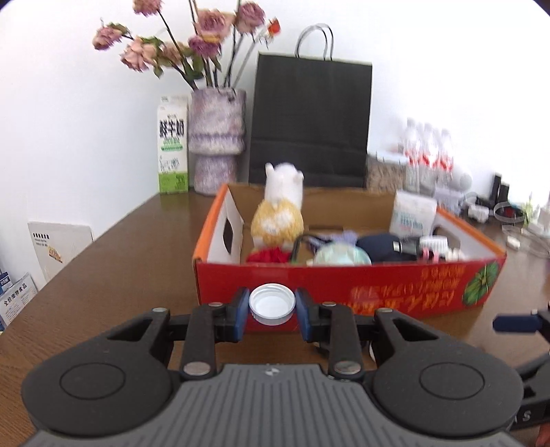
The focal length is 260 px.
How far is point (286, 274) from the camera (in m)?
0.175
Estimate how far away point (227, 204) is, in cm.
32.8
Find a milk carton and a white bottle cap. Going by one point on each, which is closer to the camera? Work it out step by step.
Milk carton: at (173, 144), depth ≈ 53.5 cm
White bottle cap: at (272, 304), depth ≈ 13.2 cm
Depths: 13.2 < 53.5
Closer: white bottle cap
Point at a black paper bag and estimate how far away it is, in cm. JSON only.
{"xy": [311, 120], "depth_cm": 50.0}
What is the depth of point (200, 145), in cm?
51.1
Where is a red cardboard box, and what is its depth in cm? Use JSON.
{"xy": [344, 279], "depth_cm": 18.1}
